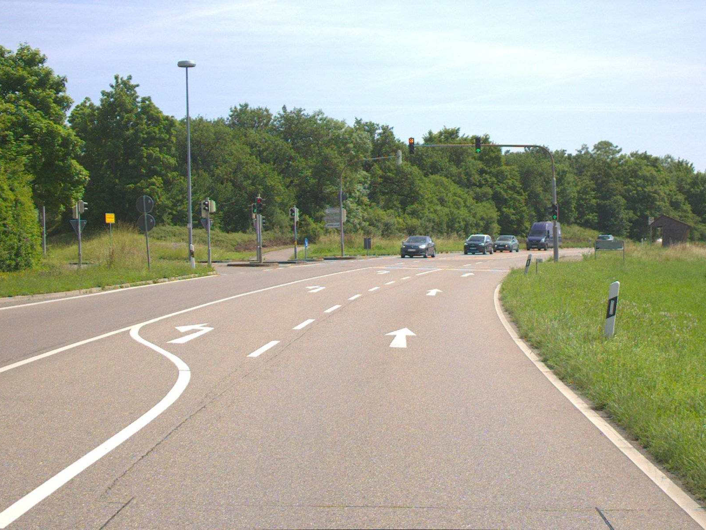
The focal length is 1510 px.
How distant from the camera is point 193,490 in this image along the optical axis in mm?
9261

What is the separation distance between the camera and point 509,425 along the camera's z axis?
12.8 metres

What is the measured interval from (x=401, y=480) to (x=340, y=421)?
128 inches

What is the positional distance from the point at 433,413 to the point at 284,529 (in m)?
5.51

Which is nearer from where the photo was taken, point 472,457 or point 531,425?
point 472,457

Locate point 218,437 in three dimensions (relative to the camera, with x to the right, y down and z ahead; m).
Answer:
(-1.03, 1.32, 11.67)

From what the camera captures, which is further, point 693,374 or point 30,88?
point 30,88

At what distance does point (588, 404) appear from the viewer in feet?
47.2

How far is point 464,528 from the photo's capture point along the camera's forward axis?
8.19 m

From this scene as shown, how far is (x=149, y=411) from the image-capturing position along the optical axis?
1327 centimetres

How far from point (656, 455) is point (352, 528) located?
3.67 metres

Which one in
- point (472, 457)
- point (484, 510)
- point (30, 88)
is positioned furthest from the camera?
point (30, 88)

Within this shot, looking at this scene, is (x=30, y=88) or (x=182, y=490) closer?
(x=182, y=490)

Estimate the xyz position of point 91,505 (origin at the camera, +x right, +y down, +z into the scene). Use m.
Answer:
(-1.49, 1.36, 8.65)

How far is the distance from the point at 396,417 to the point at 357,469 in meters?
3.05

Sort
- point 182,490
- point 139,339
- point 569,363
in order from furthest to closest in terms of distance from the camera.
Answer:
point 139,339, point 569,363, point 182,490

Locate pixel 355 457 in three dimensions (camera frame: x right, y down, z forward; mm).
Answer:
(16, 1353, 10691)

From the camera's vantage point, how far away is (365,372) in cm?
1759

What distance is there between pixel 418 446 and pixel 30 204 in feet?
158

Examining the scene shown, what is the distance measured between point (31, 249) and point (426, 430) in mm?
46650

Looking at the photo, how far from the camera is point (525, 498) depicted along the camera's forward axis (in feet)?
30.2

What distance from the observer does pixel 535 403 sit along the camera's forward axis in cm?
1449

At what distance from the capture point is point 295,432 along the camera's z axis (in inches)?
477
